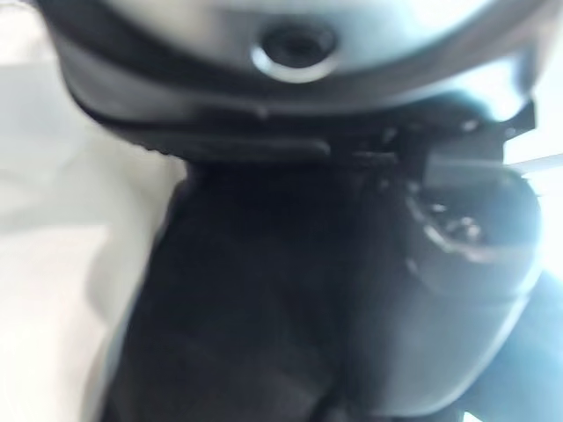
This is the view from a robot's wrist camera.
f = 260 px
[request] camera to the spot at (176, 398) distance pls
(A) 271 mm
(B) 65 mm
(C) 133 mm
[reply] B
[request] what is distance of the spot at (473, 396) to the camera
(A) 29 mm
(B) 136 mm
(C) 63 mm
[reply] C
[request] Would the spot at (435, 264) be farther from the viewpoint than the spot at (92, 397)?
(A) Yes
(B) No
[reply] B
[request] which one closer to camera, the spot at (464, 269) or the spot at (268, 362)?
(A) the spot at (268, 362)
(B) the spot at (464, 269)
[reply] B
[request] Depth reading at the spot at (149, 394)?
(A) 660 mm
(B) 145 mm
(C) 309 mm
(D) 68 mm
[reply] D
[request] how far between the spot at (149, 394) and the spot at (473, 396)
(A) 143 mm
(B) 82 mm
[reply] B
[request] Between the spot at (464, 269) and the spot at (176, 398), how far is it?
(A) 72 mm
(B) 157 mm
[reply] A
